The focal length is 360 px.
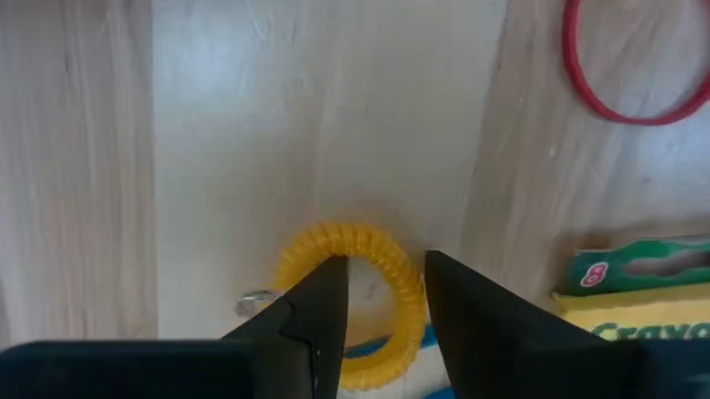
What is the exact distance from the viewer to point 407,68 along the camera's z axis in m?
0.094

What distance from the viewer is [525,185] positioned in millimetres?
105

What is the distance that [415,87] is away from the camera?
0.312 ft

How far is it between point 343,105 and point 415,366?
3.51 inches

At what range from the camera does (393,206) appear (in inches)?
4.12

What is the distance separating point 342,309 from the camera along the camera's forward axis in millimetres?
87

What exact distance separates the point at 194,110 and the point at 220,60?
14 mm

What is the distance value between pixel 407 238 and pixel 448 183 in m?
0.020

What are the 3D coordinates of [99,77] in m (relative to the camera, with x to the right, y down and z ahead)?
(-0.065, -0.032, 0.089)

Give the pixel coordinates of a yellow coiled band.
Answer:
(366, 276)

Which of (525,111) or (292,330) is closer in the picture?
(292,330)

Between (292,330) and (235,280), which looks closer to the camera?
(292,330)

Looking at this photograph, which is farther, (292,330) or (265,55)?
(265,55)

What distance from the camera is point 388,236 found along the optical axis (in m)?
0.106

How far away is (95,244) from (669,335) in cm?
17.4

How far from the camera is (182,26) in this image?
8.7 centimetres

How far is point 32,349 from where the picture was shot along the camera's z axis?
1.36 inches

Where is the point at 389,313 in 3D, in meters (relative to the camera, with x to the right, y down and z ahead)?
(0.010, 0.035, 0.115)
